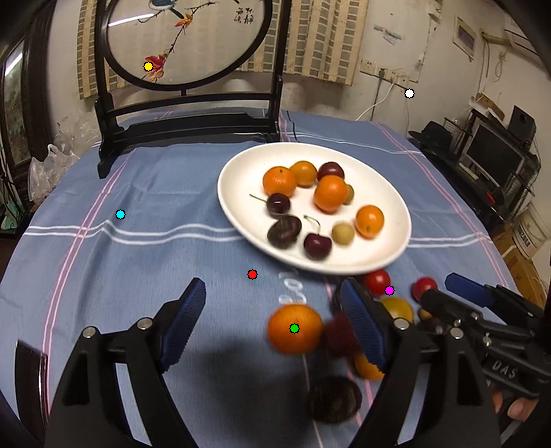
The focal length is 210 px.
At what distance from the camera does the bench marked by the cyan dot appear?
22.4 cm
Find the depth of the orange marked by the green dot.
13.9 cm
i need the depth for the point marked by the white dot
88.4 cm
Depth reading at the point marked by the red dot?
20.0 cm
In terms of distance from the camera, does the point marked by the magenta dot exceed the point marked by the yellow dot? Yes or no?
no
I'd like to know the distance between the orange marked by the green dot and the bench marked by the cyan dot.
24.7 cm
